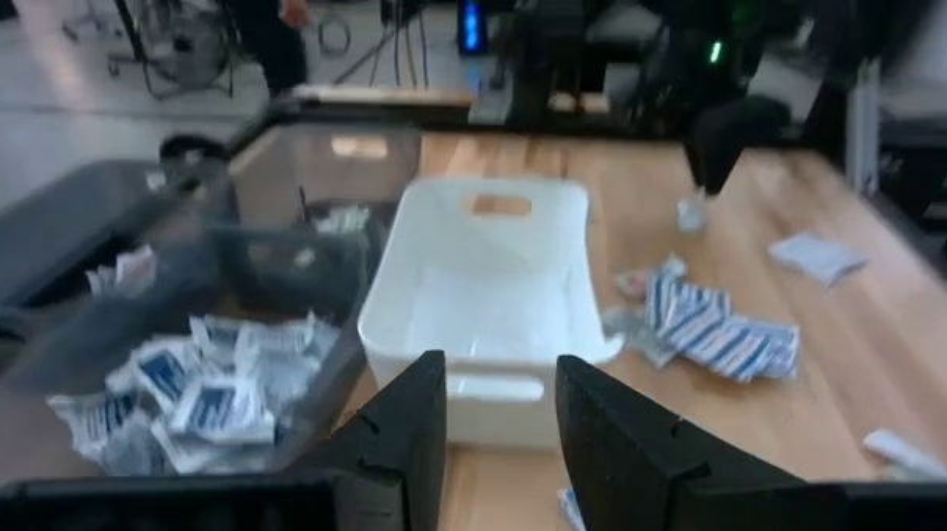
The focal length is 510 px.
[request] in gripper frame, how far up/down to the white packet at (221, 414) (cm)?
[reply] Down by 10.1 cm.
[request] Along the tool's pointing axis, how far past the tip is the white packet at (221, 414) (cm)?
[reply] 13.4 cm.
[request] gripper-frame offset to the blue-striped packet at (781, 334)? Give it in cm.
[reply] Right by 21.7 cm, then down by 9.8 cm, then forward by 22.9 cm.
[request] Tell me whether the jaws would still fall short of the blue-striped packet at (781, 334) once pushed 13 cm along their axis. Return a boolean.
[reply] True
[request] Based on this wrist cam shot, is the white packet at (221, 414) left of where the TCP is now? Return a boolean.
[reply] True
